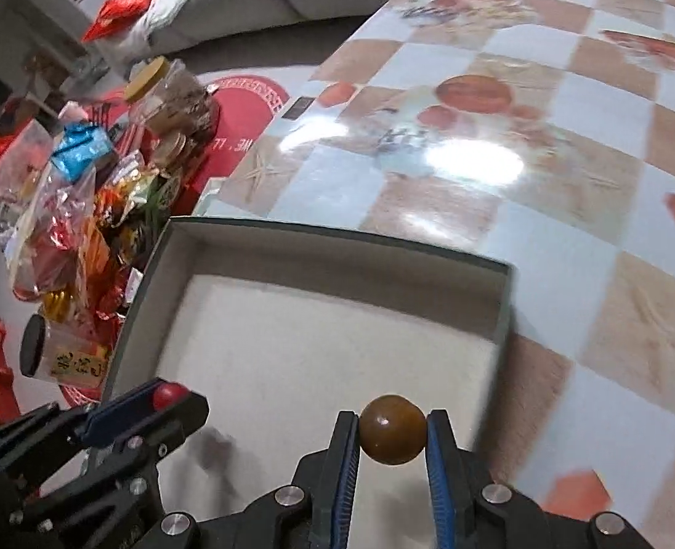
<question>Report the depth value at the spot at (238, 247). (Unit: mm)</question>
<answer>about 236mm</answer>
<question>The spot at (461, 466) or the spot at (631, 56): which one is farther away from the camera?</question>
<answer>the spot at (631, 56)</answer>
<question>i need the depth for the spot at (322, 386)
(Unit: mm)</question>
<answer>about 178mm</answer>
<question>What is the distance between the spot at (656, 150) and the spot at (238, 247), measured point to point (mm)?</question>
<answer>about 264mm</answer>
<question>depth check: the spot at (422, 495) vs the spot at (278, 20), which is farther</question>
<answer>the spot at (278, 20)</answer>
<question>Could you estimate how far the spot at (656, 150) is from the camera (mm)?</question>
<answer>about 154mm</answer>
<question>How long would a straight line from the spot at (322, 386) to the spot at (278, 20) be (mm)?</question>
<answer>about 1570mm</answer>
